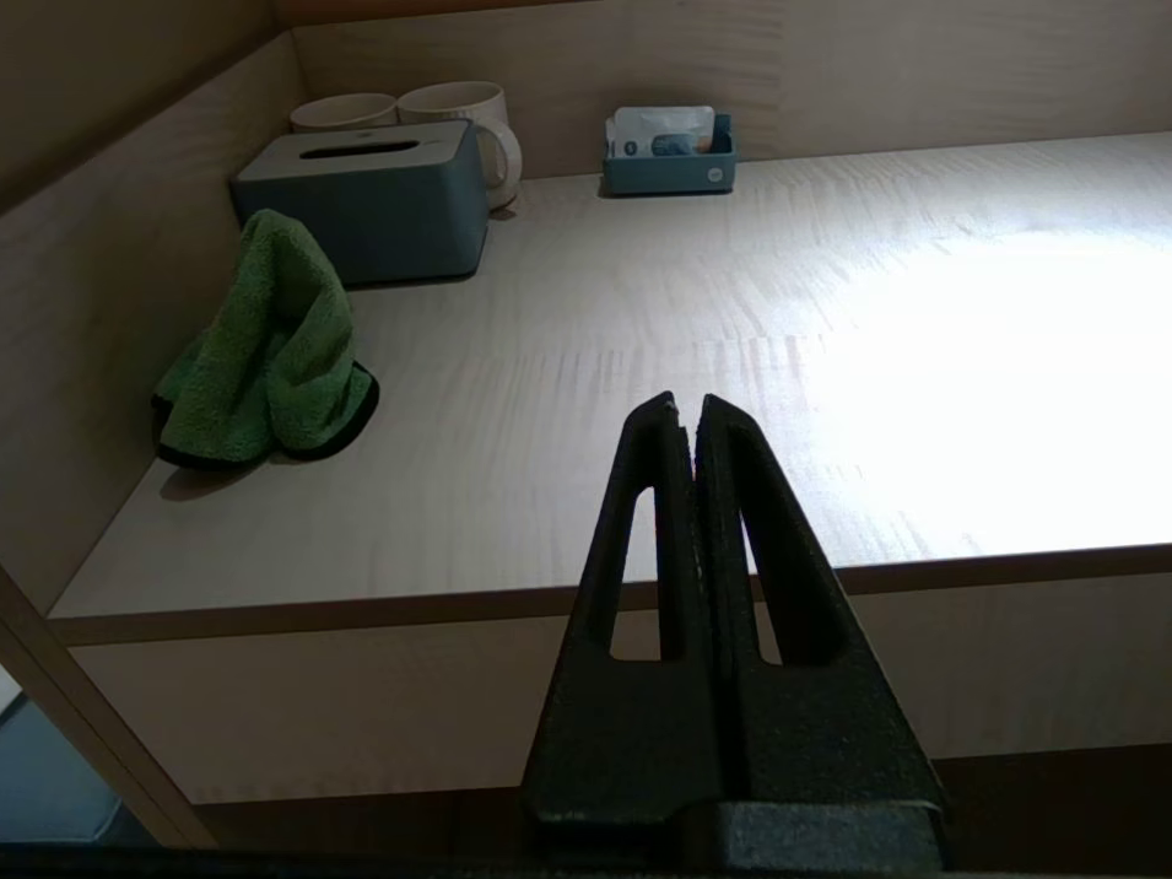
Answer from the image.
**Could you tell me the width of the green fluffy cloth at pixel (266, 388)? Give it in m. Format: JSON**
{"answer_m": 0.096}

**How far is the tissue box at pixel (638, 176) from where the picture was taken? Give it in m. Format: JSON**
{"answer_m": 0.697}

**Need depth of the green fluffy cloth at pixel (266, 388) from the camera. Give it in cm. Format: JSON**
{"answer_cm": 43.6}

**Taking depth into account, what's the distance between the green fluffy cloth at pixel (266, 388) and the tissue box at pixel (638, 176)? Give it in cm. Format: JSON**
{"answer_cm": 39.5}

